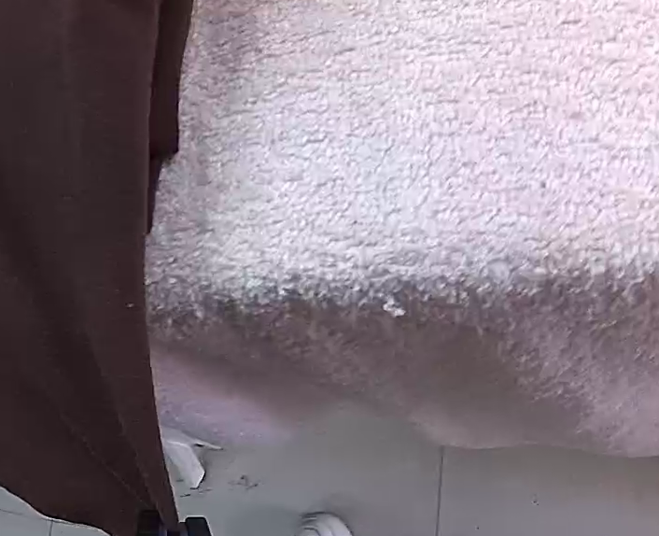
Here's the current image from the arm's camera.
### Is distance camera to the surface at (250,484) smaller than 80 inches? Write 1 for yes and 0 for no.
1

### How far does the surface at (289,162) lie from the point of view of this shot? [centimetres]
approximately 16.0 centimetres

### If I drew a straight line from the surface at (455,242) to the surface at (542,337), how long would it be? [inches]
approximately 1.4 inches

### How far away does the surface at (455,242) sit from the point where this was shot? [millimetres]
approximately 141 millimetres

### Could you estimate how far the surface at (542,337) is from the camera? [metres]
approximately 0.157 metres

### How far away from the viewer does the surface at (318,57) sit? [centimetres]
approximately 16.7 centimetres

